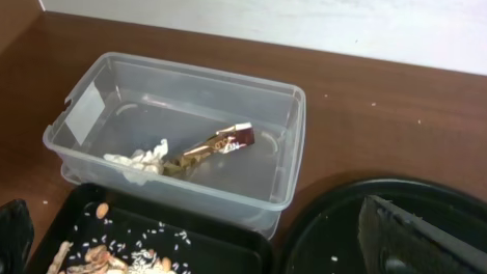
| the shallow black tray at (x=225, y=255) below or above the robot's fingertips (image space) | Below. |
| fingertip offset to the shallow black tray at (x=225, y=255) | Right: 3 centimeters, then down: 29 centimeters, then forward: 22 centimeters. |
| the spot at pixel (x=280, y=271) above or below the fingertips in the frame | Below. |
